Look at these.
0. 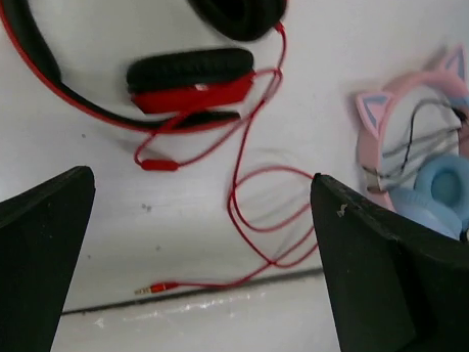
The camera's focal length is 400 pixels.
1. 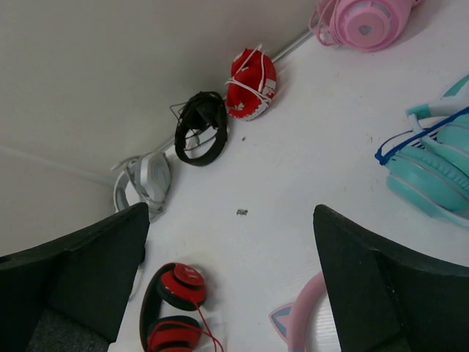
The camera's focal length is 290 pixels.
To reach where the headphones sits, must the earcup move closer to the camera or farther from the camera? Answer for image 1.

Farther

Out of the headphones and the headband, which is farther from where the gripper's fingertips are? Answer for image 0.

The headphones

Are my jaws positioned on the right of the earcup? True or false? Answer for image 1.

False

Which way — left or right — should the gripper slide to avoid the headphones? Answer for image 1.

Left

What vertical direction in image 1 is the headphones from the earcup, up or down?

Up

